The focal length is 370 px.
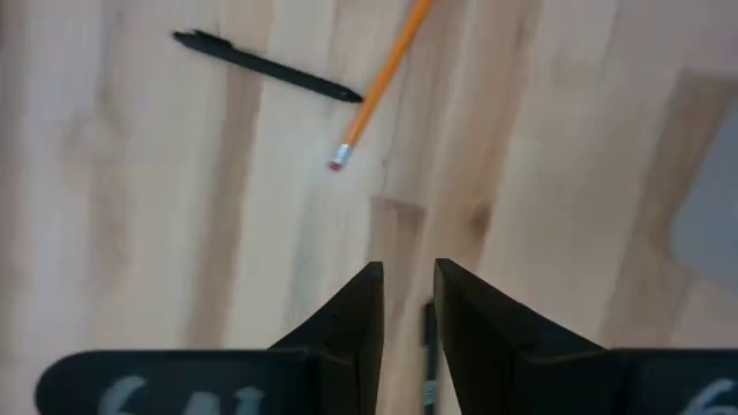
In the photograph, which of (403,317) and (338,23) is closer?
(338,23)

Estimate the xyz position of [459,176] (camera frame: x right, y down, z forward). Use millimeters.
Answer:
(59, -24, 253)

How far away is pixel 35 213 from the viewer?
1.014ft

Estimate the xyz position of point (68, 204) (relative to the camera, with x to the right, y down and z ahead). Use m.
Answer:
(-0.249, -0.006, 0.303)

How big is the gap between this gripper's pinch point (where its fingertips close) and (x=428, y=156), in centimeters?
15.8

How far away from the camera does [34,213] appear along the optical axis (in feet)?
1.01

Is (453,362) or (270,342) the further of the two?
(270,342)

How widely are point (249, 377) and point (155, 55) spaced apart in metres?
0.31

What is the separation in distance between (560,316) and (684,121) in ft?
0.47

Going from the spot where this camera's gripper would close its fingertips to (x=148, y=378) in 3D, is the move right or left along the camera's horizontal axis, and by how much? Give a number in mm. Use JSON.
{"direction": "left", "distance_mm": 32}

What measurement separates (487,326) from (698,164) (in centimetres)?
24.9

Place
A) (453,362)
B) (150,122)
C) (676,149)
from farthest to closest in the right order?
(150,122) → (676,149) → (453,362)

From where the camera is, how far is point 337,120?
26.1 centimetres

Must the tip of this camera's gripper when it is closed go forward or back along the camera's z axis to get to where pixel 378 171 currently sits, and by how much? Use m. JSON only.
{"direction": "forward", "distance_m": 0.152}

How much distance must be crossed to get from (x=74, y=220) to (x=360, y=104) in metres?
0.26

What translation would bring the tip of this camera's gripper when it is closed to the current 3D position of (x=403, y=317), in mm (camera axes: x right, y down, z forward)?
(12, 58, 163)

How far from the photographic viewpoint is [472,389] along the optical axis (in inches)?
3.02

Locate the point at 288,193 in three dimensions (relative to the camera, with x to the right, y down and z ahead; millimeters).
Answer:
(-61, -14, 274)

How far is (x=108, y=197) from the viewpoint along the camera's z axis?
297 millimetres

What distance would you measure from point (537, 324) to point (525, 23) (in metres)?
0.23

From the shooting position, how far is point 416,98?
250 mm

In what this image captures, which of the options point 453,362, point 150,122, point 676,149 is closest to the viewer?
point 453,362

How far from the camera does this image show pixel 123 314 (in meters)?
0.31

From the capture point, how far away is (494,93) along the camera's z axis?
24.3cm

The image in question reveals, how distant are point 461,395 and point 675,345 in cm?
25.0

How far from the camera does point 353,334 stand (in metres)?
0.06

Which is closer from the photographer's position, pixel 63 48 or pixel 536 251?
pixel 536 251
